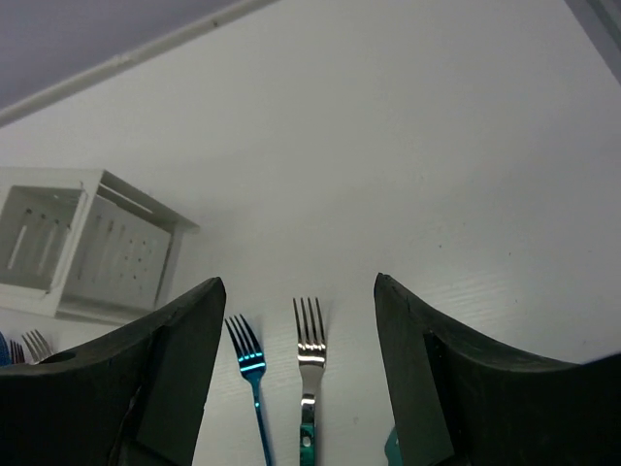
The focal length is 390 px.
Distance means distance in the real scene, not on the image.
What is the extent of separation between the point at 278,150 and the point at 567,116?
0.849 ft

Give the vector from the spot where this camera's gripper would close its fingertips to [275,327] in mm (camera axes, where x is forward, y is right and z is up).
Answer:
(188, -28, -61)

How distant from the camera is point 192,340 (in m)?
0.108

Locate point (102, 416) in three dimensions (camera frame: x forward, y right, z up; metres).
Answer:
(0.063, -0.035, -0.030)

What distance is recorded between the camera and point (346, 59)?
0.399 m

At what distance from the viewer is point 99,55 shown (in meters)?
0.519

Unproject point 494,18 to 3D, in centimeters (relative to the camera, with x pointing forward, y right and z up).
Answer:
(36.6, 17.6, 20.9)

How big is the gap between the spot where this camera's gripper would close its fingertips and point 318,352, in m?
0.186

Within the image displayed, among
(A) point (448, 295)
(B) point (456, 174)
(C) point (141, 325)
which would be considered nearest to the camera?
(C) point (141, 325)

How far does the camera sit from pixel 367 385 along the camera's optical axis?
11.89 inches

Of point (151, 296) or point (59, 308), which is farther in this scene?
point (151, 296)

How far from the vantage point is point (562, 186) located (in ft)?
0.998

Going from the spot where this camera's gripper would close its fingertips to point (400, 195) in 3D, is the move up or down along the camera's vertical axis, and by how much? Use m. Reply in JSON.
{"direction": "up", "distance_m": 0.055}

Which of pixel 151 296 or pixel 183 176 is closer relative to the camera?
pixel 151 296

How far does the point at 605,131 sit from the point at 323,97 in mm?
249

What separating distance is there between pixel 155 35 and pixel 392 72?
13.14 inches

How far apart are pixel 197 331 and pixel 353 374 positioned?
0.729 ft

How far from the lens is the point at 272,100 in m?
0.411

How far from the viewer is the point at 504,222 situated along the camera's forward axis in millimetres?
309

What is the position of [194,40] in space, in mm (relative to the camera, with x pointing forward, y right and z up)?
(472, -146, 243)

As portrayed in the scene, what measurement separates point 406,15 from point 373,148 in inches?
6.16

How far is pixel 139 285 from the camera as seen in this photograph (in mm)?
330

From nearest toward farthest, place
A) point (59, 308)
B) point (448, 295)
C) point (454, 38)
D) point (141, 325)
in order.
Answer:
point (141, 325)
point (59, 308)
point (448, 295)
point (454, 38)

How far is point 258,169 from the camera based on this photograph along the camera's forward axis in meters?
0.389

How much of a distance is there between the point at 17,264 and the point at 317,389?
0.259 metres

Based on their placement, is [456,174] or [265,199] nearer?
[456,174]

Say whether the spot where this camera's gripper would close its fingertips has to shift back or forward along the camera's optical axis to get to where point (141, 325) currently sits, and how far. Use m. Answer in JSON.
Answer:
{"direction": "back", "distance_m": 0.054}
